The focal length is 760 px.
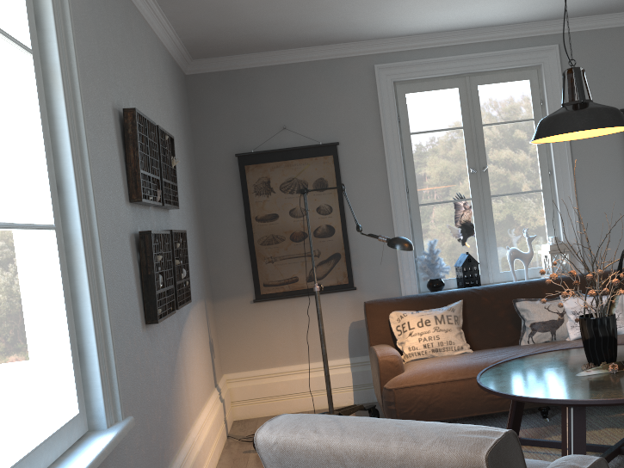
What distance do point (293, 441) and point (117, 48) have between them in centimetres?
216

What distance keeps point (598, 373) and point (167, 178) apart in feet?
7.93

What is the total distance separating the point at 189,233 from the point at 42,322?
8.30ft

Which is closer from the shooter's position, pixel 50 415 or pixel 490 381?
pixel 50 415

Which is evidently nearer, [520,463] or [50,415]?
[520,463]

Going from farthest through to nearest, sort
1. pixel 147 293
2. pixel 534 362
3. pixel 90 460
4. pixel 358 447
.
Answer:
pixel 534 362, pixel 147 293, pixel 90 460, pixel 358 447

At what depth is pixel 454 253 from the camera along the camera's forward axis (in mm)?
5910

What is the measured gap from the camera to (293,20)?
197 inches

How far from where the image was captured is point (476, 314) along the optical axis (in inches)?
206

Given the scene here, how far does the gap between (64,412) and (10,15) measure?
132cm

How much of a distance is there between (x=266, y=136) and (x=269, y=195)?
457 mm

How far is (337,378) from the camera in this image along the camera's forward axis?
5810mm

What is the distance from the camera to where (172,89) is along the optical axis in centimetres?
511

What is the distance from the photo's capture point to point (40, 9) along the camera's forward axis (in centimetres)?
255

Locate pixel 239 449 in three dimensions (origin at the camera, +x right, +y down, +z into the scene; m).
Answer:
(-0.47, 1.41, 4.97)

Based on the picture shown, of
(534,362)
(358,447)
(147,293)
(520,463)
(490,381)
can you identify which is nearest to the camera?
(520,463)

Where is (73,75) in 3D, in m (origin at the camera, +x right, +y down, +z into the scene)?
(-0.81, -0.54, 2.65)

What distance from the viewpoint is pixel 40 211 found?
2551 millimetres

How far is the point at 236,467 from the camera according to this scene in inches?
180

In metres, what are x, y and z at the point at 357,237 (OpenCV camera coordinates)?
(0.35, 0.03, 5.86)

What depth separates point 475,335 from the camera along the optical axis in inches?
205

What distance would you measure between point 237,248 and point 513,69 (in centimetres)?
256

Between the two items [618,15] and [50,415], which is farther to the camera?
[618,15]
